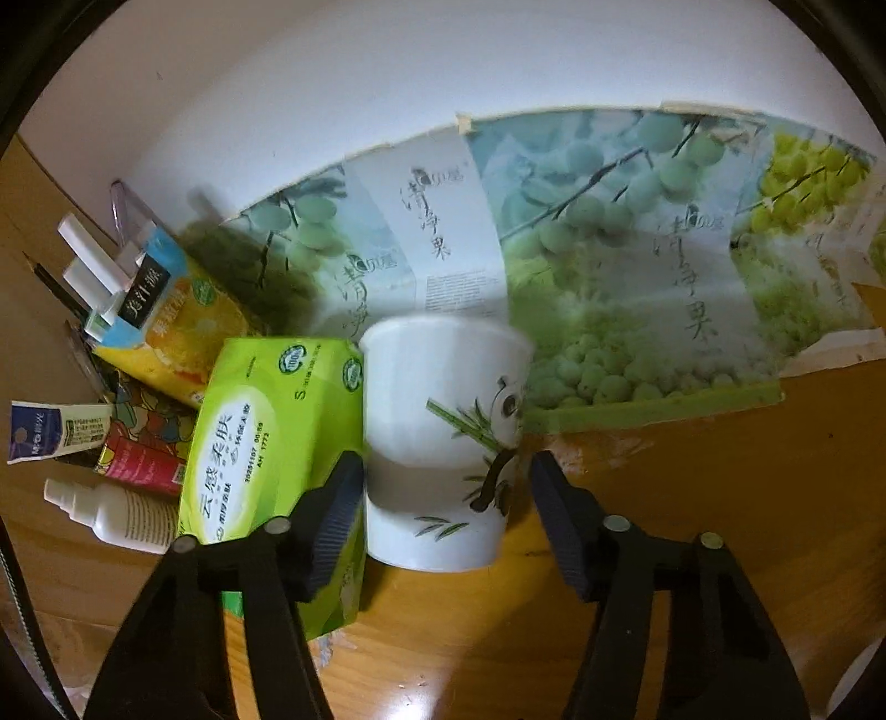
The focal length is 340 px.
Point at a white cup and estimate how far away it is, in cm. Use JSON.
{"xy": [444, 388], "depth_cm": 11.0}
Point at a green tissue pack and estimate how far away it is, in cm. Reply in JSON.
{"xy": [281, 411], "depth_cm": 12.2}
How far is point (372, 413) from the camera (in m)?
0.118
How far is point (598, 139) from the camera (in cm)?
11.8
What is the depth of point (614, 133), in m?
0.113
